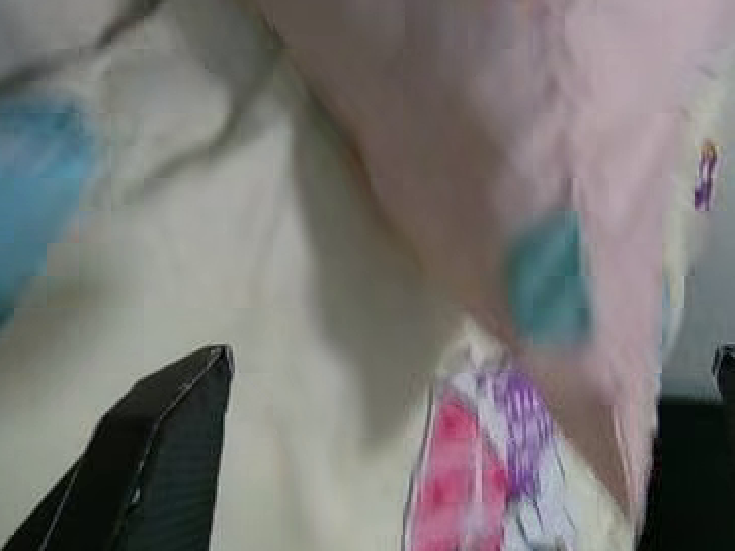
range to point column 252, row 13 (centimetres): 24.6
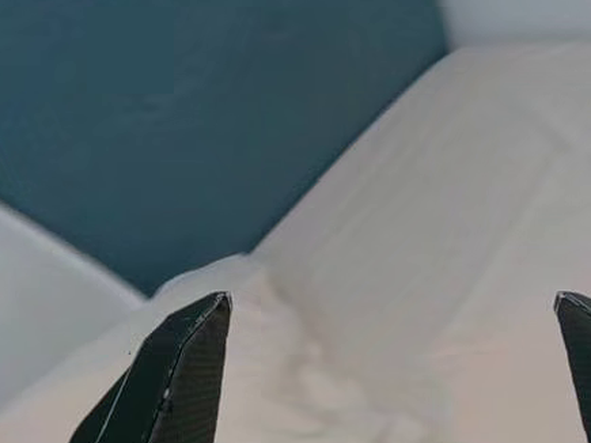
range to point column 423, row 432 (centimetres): 51.0
